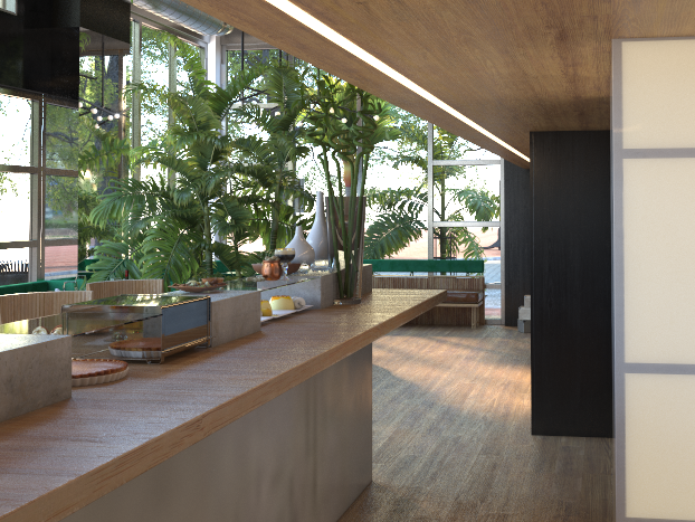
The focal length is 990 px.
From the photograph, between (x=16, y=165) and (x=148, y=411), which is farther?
(x=16, y=165)

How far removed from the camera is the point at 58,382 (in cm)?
247

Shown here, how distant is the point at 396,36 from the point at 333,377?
7.43 ft

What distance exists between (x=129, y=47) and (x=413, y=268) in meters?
4.67

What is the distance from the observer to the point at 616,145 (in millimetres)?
2959

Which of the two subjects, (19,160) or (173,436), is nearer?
(173,436)

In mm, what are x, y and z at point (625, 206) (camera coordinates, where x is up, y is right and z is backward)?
(165, 845, -2961)

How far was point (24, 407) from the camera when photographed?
2.33 meters

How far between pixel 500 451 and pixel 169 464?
11.6 feet

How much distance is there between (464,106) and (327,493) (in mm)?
1990

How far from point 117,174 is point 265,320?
22.6 ft

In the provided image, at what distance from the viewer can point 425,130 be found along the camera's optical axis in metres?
13.1

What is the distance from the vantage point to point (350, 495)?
17.0 feet

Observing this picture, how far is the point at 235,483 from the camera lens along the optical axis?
3.61 m

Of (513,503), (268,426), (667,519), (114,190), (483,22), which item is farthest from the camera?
(114,190)

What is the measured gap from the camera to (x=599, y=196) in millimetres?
6442

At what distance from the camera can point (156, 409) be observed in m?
2.35

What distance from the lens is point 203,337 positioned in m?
3.32

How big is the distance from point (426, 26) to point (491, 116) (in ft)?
9.19

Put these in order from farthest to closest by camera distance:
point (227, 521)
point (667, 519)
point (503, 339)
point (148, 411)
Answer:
1. point (503, 339)
2. point (227, 521)
3. point (667, 519)
4. point (148, 411)

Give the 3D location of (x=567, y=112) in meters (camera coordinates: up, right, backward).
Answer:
(0.80, 1.18, -5.23)

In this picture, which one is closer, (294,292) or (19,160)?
(294,292)

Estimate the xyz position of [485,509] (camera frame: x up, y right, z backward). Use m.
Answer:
(-1.24, 0.70, -5.06)
